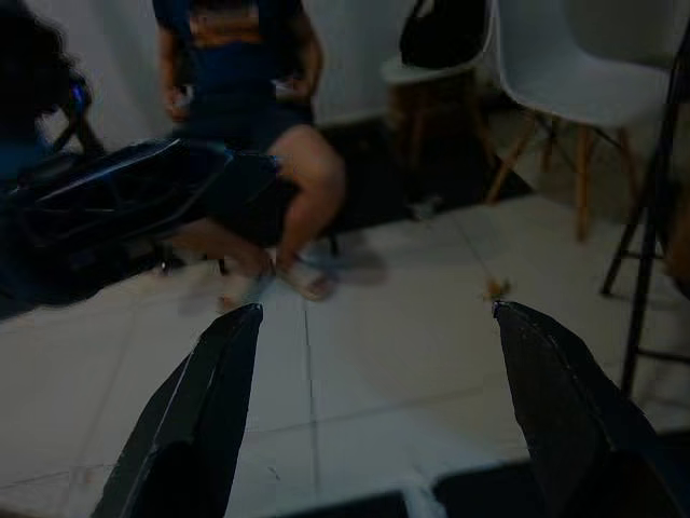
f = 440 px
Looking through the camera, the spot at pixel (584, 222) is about one hundred twenty-seven centimetres away.
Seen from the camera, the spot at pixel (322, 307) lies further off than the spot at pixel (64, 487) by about twenty-nine centimetres.
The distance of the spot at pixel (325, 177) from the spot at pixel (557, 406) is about ninety-eight centimetres.
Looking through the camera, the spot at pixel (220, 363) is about eight centimetres away.
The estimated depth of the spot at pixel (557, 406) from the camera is eight centimetres.
